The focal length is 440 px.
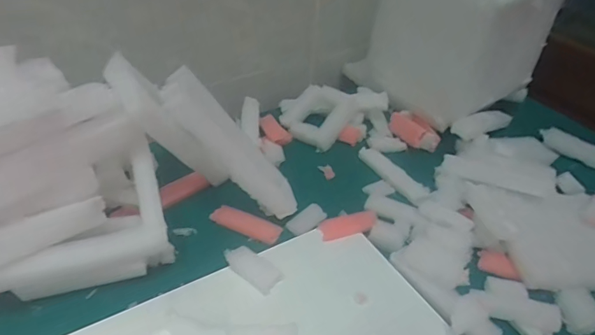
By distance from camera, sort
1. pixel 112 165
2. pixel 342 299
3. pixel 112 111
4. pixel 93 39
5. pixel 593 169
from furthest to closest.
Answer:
pixel 593 169, pixel 93 39, pixel 112 165, pixel 342 299, pixel 112 111

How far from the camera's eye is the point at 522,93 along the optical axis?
0.78m

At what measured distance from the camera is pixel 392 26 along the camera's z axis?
0.69m

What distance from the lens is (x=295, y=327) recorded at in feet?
1.41

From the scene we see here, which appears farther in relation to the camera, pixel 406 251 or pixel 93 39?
pixel 93 39

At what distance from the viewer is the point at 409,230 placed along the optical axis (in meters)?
0.55

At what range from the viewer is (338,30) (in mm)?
799

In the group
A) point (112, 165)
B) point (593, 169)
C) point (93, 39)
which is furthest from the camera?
point (593, 169)

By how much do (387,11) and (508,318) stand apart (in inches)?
18.57

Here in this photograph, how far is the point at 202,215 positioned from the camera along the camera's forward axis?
55.6 centimetres

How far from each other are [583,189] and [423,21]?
320 mm

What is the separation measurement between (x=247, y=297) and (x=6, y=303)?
24.4cm

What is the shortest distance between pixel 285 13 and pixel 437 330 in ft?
1.81

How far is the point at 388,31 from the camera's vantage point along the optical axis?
0.70 meters

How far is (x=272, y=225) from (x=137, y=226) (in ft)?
0.55

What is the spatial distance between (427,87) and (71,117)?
492mm

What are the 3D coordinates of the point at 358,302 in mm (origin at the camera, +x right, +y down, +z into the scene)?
(65, 144, 469)

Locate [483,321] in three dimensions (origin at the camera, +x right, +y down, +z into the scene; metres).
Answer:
(0.191, 0.157, 0.449)

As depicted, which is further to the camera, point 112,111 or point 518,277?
point 518,277

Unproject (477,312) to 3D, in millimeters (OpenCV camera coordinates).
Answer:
(187, 150, 456)

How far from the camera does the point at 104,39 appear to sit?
1.947 feet

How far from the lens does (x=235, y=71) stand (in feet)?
2.44

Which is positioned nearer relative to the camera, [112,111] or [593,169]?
[112,111]
